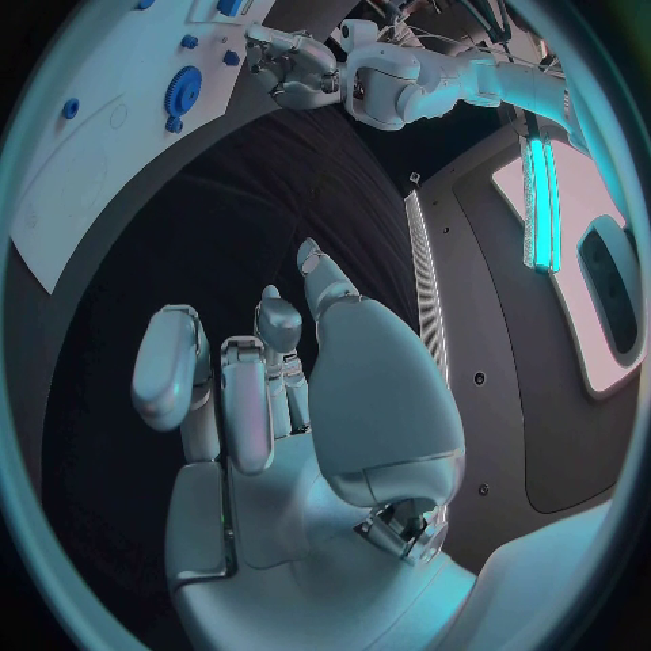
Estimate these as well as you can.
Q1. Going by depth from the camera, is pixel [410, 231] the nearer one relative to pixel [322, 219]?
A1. Nope

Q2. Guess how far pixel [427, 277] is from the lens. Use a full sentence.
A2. Measured from the camera, pixel [427, 277] is 170.5 centimeters away.

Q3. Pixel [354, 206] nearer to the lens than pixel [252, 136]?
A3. Nope

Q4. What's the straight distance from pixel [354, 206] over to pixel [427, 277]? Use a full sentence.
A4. The direct distance between pixel [354, 206] and pixel [427, 277] works out to 99.1 centimeters.

